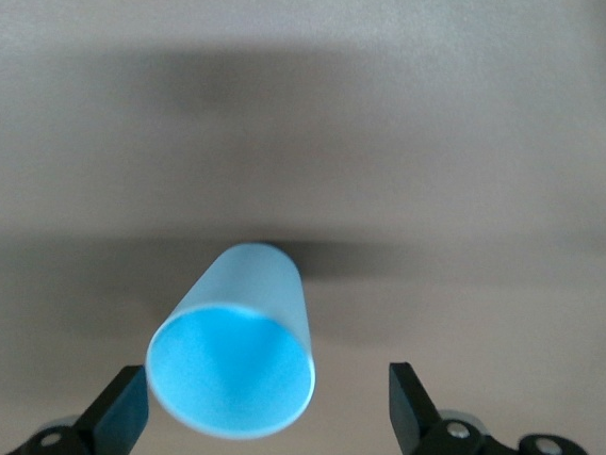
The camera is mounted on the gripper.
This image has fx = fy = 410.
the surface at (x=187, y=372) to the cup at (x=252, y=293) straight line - 6.5 centimeters.
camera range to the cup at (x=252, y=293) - 18.7 centimeters.
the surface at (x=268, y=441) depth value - 31.8 centimeters.
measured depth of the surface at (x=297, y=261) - 25.6 centimeters.
